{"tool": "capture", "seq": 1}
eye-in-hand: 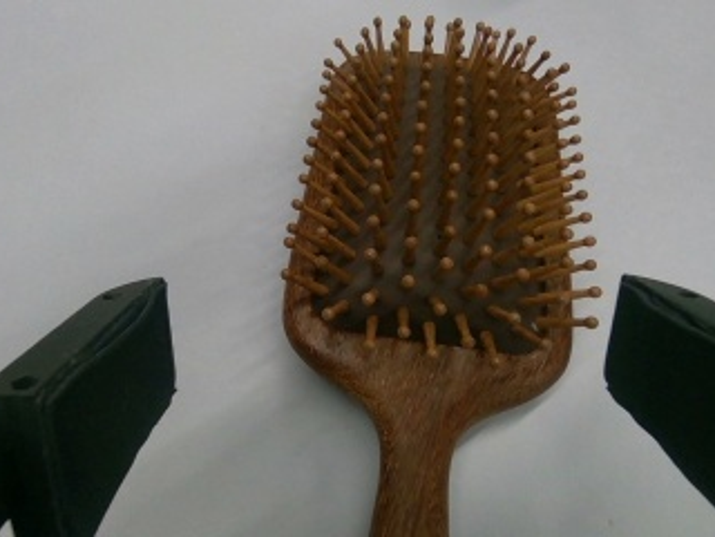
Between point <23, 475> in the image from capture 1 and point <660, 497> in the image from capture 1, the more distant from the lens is point <660, 497> in the image from capture 1.
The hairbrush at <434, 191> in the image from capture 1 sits 13.0 cm from the camera.
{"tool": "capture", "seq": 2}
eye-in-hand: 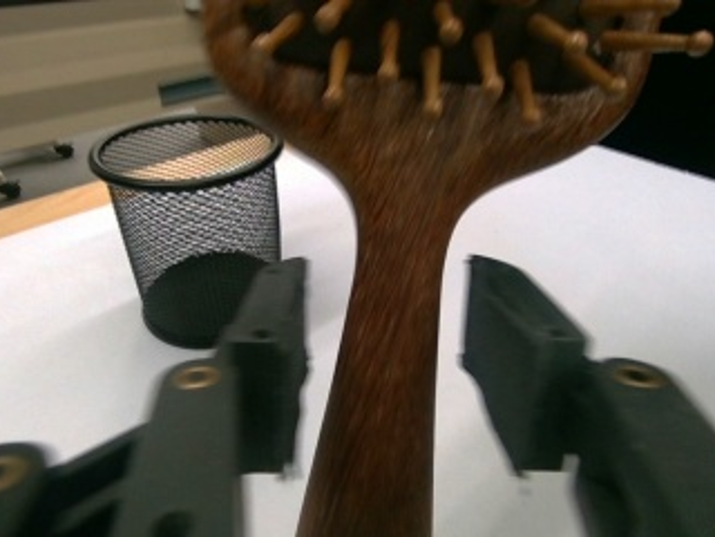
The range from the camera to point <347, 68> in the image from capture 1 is 17.1 cm.
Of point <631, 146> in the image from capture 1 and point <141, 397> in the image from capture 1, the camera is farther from point <631, 146> in the image from capture 1.
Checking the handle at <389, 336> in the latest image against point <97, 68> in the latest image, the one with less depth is the handle at <389, 336> in the latest image.
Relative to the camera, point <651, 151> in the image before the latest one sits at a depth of 18.7 cm.
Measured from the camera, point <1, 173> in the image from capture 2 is 157.6 cm away.
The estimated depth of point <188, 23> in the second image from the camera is 134.3 cm.
